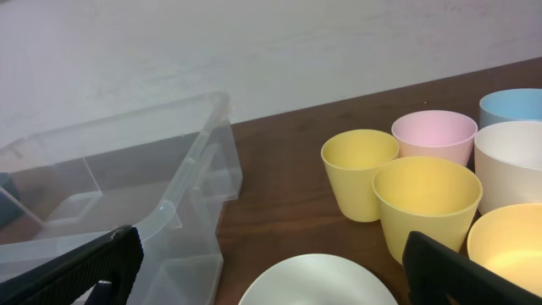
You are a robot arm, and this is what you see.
Determine the axial distance between the fingertips and the smaller yellow cup @ (x=360, y=148). I need it in centimeters. Number only.
21.7
Forward gap along the gripper's axis between gripper tips and the blue bowl @ (x=514, y=104)? I need it in centimeters. Number only.
22.8
side-to-side offset of the yellow bowl @ (x=503, y=241) from fingertips
I need it in centimeters.
19.6 right
Compute the distance along the gripper's forward axis from the finger tips to the yellow bowl @ (x=503, y=241). I need it in centimeters. Number only.
10.6
how much further does the gripper need to advance to be level with the container @ (x=138, y=169)
I need it in centimeters. Number only.
33.2
Is the target, the smaller yellow cup @ (x=360, y=148), left or right of where the fingers are?
right
